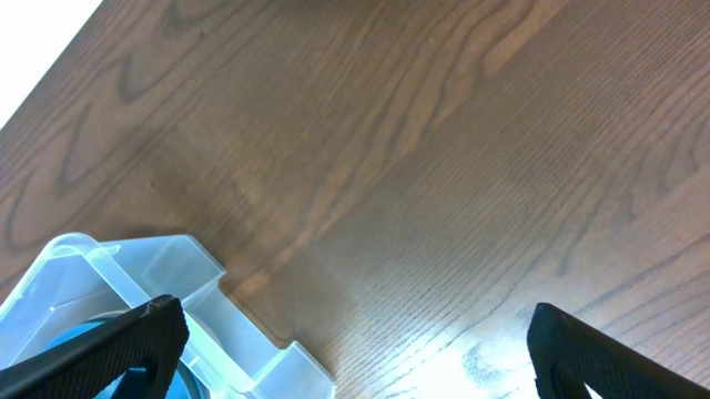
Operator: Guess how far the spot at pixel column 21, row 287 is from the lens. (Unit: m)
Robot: 0.278 m
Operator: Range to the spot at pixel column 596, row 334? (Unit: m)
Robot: 0.071 m
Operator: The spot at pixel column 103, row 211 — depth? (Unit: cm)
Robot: 41.3 cm
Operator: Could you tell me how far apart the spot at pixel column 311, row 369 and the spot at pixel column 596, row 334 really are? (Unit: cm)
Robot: 34.7 cm
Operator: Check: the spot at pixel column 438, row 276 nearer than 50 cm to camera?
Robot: Yes
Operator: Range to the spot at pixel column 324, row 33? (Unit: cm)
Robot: 35.4 cm
